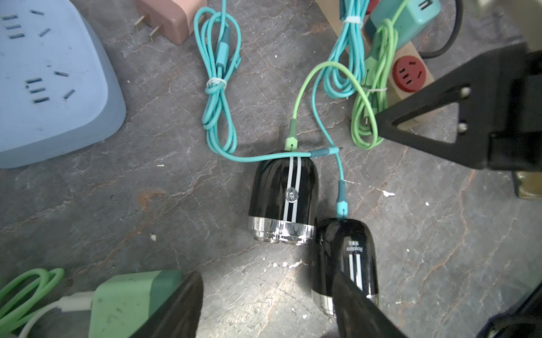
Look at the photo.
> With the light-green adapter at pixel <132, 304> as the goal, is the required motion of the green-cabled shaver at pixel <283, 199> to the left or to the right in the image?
Left
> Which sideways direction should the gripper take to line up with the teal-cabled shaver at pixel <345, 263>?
Right
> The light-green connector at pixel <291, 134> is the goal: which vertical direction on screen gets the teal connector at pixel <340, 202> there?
Up
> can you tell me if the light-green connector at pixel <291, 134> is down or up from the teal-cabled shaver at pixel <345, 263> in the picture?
Up
